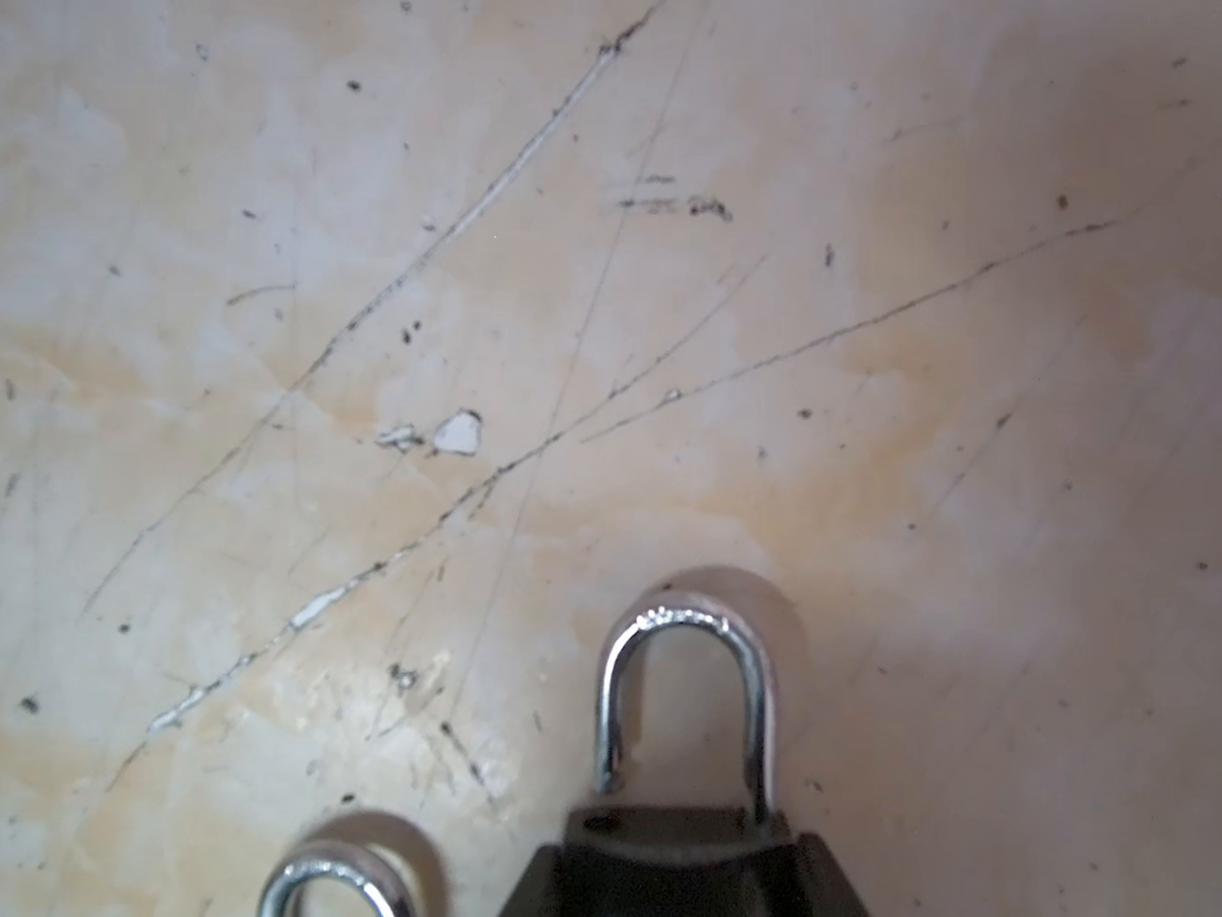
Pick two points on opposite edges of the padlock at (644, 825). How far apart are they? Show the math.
Physical size ≈ 3.1 cm
Endpoints: (566, 825), (787, 827)
Apparent size = √((787 − 566)² + (827 − 825)²) = 221 px
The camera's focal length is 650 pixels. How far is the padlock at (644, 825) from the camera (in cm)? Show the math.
Distance from the camera = focal length × physical size / apparent size = 650 × 3.1 / 221 = 9.1 cm
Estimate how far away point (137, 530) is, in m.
0.098
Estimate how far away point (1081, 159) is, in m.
0.091
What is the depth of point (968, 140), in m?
0.092
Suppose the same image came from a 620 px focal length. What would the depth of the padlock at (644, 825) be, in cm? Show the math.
Distance from the camera = focal length × physical size / apparent size = 620 × 3.1 / 221 = 8.7 cm
